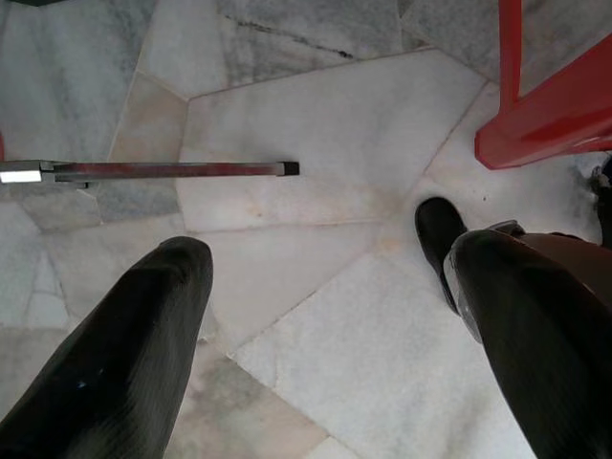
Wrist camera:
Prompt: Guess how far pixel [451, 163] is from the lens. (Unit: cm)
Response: Approximately 59.0 centimetres

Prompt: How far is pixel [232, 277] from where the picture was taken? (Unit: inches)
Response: Approximately 26.8 inches

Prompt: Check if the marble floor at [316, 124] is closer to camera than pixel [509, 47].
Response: No

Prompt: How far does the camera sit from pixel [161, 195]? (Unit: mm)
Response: Approximately 688 millimetres

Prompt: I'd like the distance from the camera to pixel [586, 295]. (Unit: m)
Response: Approximately 0.067 metres

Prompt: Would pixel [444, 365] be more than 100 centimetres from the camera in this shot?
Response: No

